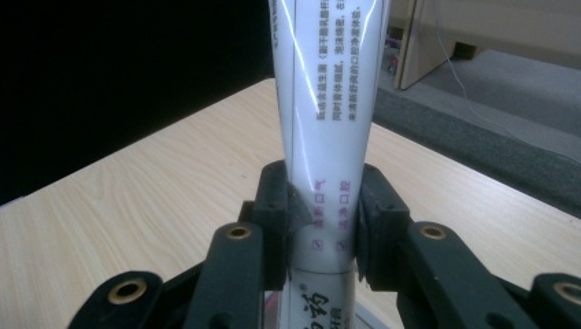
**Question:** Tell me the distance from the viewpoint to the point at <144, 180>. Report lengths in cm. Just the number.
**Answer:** 39.9

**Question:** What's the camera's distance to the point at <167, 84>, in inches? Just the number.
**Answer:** 19.9

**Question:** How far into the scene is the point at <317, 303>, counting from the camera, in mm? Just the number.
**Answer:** 90

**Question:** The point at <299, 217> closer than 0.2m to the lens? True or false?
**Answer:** true

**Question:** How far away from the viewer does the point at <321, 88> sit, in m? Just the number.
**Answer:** 0.077

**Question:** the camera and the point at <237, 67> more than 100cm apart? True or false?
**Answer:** false

